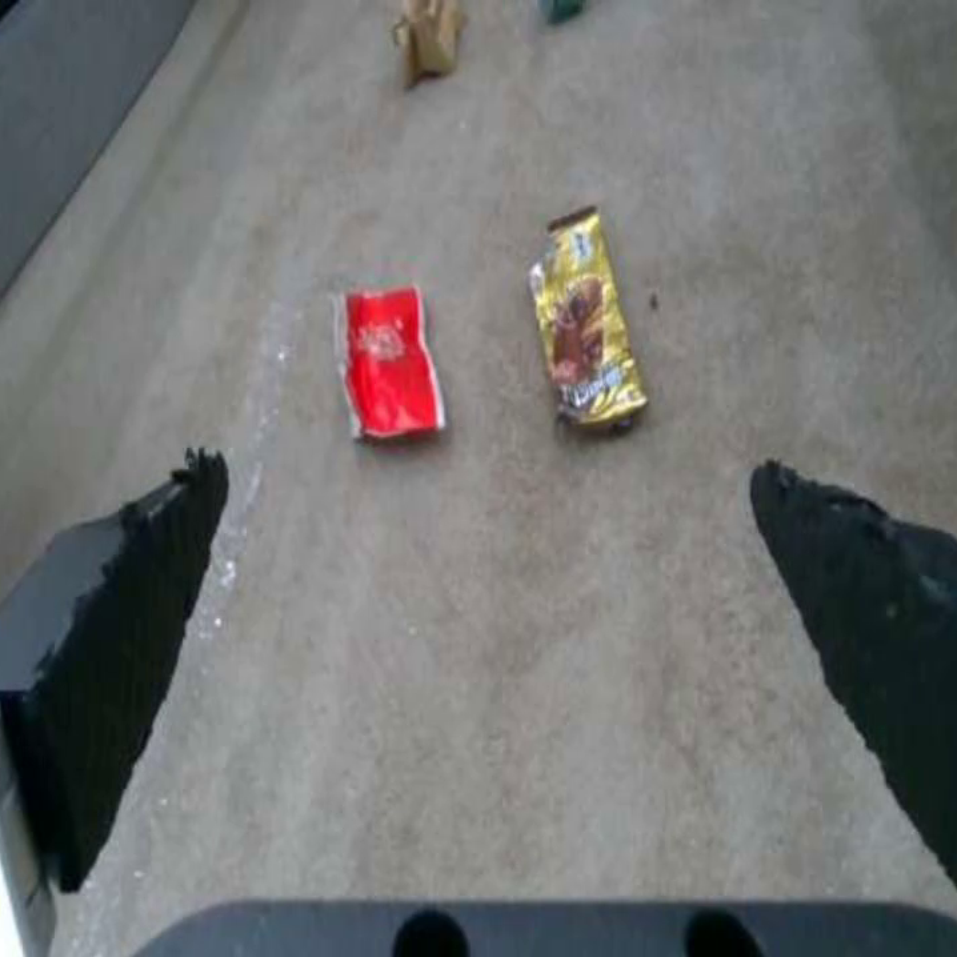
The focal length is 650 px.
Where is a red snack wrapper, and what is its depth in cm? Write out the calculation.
Location: (383, 355)
Edges: (372, 293), (401, 435)
Apparent size = sqrt((401 - 372)**2 + (435 - 293)**2) = 145 px
Real size ~ 14.1 cm
Distance = focal length * real size / apparent size = 650 * 14.1 / 145 = 63.2 cm
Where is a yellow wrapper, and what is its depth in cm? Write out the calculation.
Location: (592, 364)
Edges: (540, 332), (620, 311)
Apparent size = sqrt((620 - 540)**2 + (332 - 311)**2) = 83 px
Real size ~ 7.1 cm
Distance = focal length * real size / apparent size = 650 * 7.1 / 83 = 55.6 cm
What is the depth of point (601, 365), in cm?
55.2
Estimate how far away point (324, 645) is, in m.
0.512
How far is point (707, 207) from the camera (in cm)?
62.7
